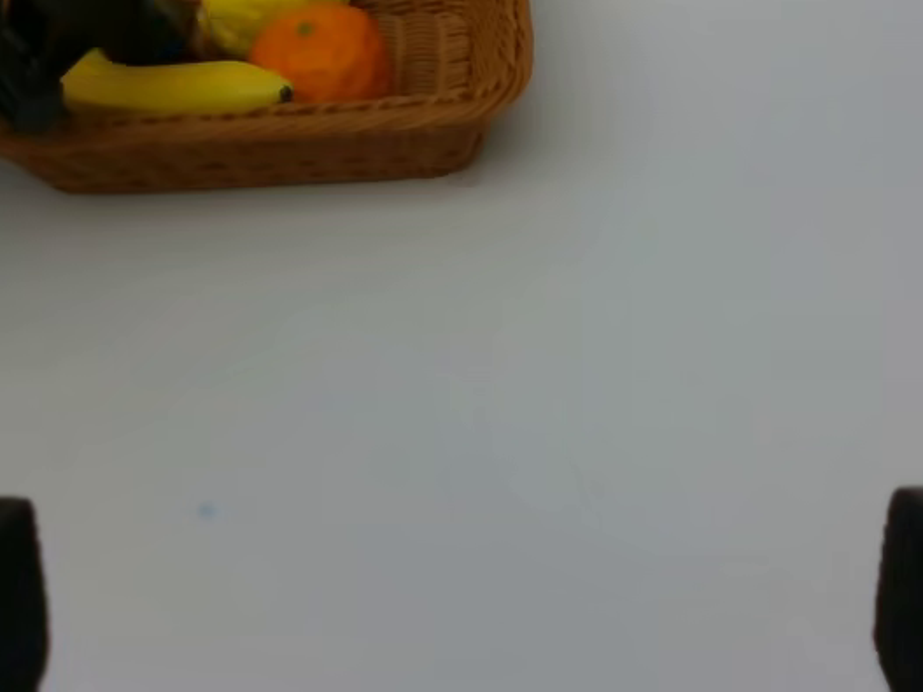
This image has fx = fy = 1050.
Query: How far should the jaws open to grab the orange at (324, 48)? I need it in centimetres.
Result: Around 7.4 centimetres, I'd say.
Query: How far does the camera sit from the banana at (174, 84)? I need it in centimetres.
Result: Roughly 53.4 centimetres from the viewpoint.
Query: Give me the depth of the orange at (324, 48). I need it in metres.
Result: 0.530 metres or so.
